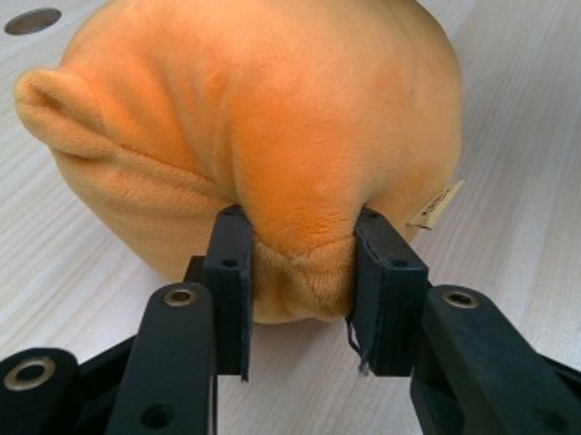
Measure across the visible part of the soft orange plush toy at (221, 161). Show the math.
Real span ≈ 11.1 cm
Endpoints: (57, 161), (456, 161)
Span in the image = 456 - 57 = 399 px
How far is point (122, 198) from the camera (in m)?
0.100
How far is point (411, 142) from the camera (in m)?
0.100
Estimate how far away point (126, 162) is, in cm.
9.7
